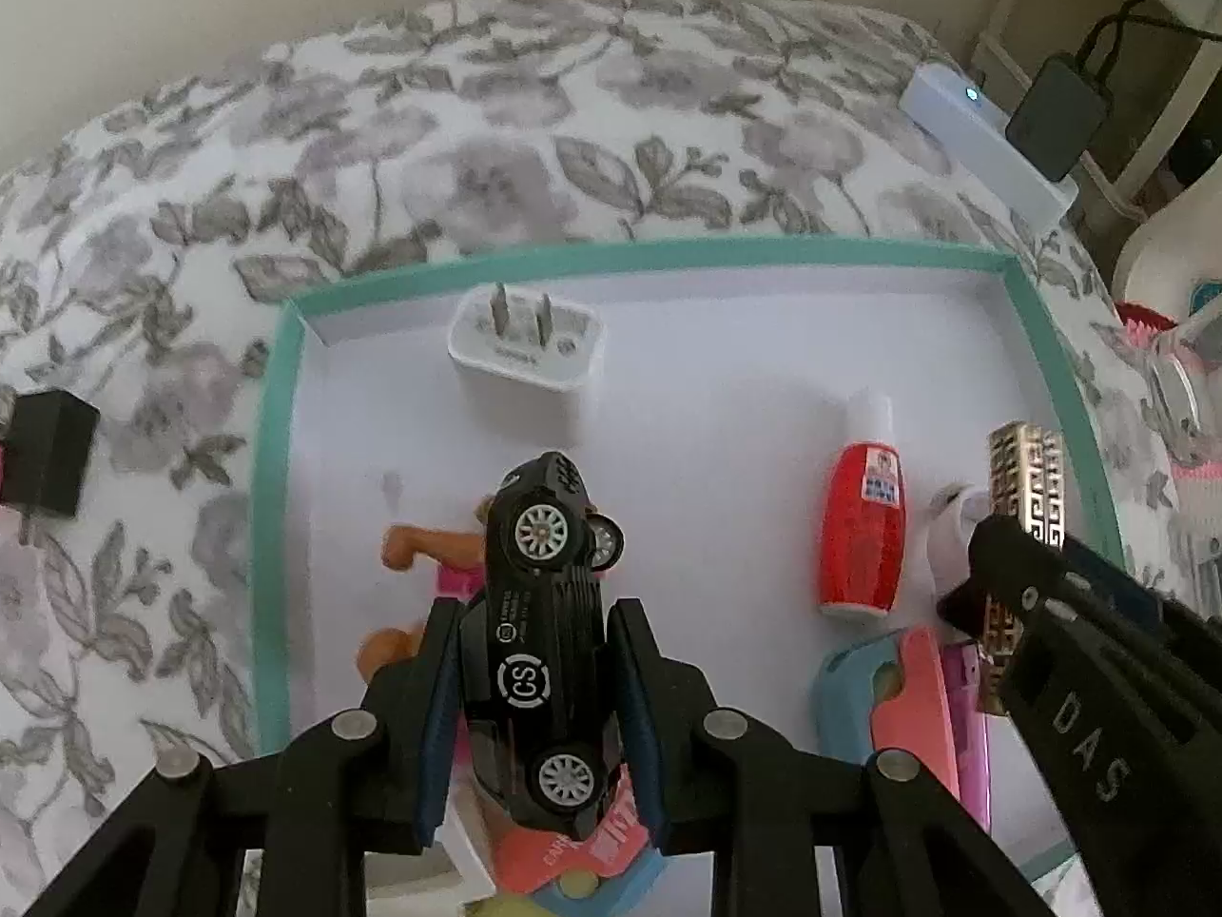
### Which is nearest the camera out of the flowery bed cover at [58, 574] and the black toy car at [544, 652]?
the black toy car

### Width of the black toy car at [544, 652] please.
2.6 centimeters

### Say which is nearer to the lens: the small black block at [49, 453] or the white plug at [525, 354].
the white plug

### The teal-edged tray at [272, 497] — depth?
16.7 centimeters

